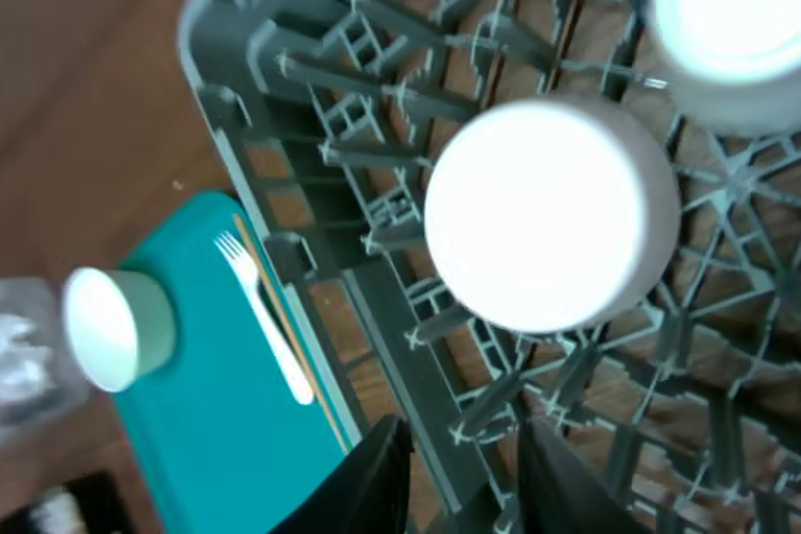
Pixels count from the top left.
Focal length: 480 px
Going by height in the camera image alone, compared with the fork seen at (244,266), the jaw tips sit lower.
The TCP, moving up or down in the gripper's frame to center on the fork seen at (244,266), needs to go 10 cm down.
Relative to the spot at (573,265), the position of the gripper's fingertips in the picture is lower.
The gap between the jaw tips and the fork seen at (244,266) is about 36 cm.
